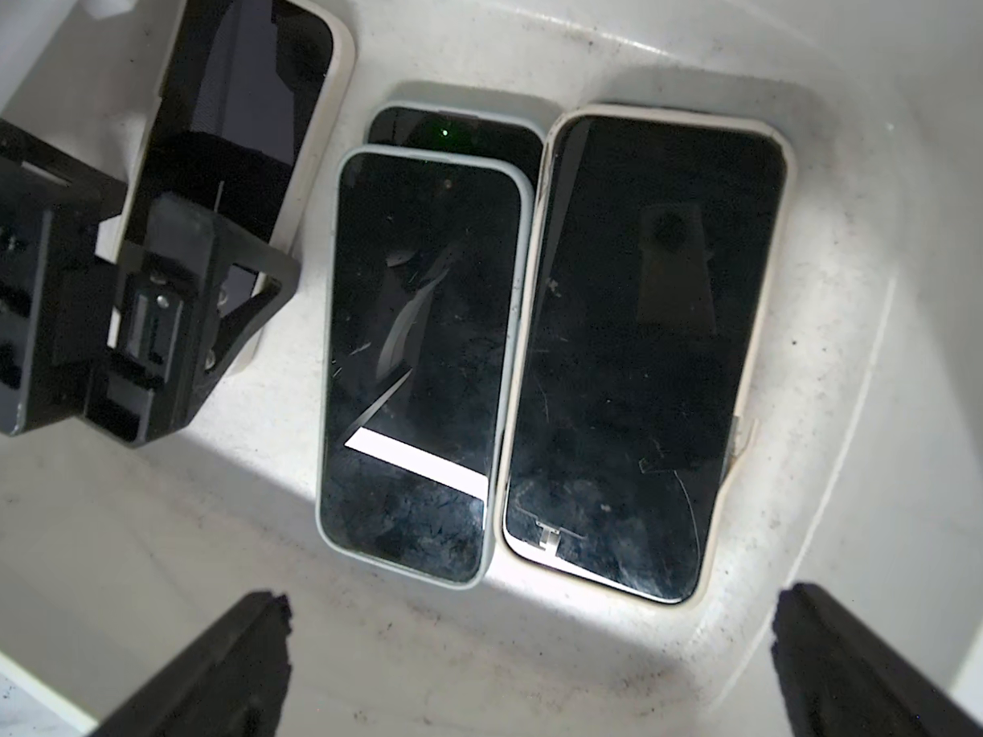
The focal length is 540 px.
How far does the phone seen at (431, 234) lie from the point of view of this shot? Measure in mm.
198 mm
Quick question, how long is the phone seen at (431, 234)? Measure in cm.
15.1 cm
